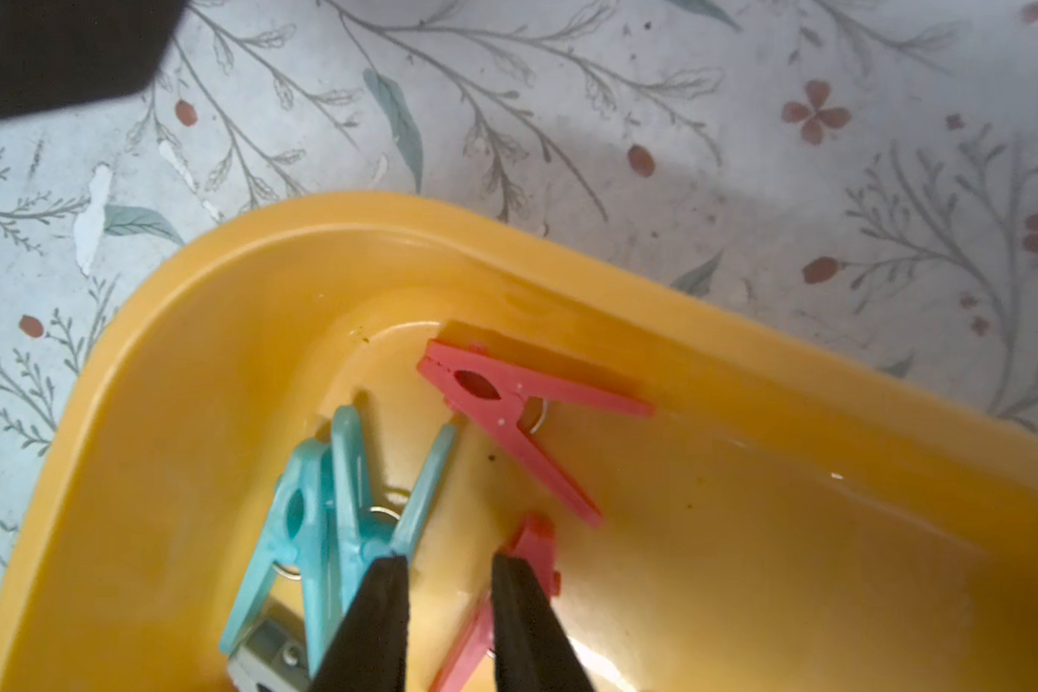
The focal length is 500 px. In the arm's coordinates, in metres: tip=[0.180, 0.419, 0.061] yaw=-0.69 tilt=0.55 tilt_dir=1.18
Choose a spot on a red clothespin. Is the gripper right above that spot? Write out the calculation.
Red clothespin: pixel (486, 389)
Spot straight below the gripper: (475, 520)
Error right in the image ≈ 0.004 m
Error up in the image ≈ 0.033 m
Image right, in the arm's axes = (cos(yaw), sin(yaw)) = (cos(-0.69), sin(-0.69)) = (0.771, -0.637)
Image up, in the arm's axes = (-sin(yaw), cos(yaw)) = (0.637, 0.771)
Move = error right × image right + error up × image up = 0.004 × (0.771, -0.637) + 0.033 × (0.637, 0.771) = (0.024, 0.023) m
Goal = tip + move = (0.180, 0.419) + (0.024, 0.023) = (0.204, 0.442) m
Distance to move = √(0.024² + 0.023²) = 0.033 m
Lined up (within 0.02 m)? 0.033 ≥ 0.02, so no
